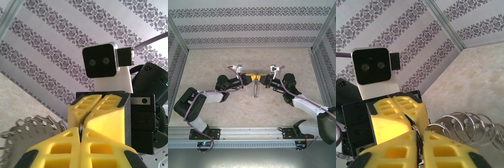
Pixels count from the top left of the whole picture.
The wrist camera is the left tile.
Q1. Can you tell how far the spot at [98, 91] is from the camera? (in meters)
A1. 0.182 meters

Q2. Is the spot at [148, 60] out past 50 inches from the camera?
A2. no

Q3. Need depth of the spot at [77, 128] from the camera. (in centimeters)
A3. 8.8 centimeters

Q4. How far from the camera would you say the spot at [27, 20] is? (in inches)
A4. 26.0 inches

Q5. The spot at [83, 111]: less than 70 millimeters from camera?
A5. no

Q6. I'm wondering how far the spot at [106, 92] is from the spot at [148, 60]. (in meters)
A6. 0.559 meters

